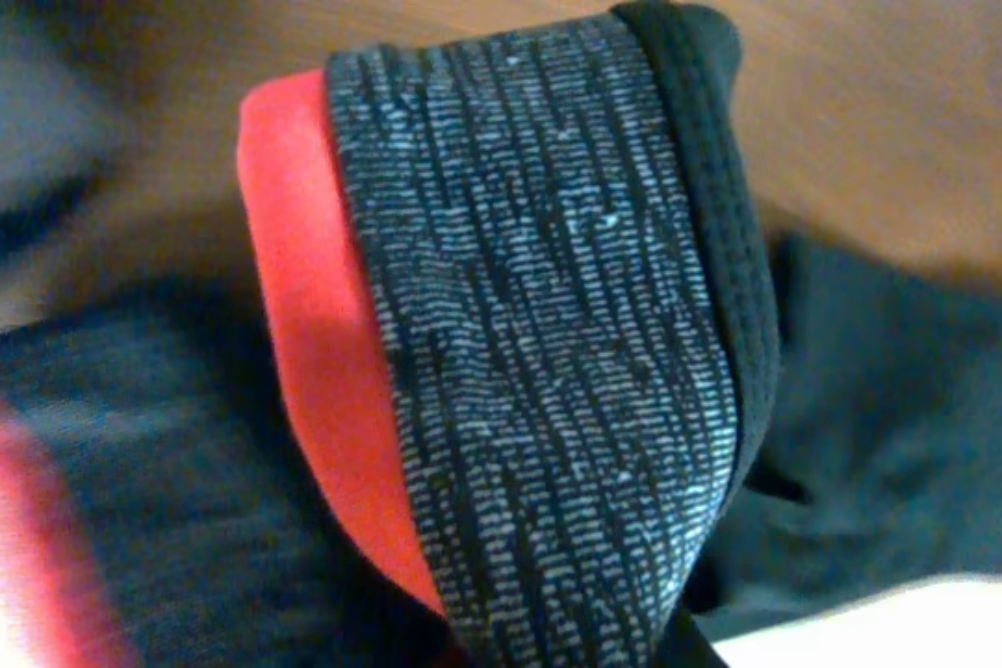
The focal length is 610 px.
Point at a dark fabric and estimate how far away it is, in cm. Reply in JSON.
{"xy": [884, 500], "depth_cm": 32.1}
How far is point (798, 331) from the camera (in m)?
0.278
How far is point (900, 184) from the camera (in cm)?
28.9
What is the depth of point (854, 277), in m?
0.288
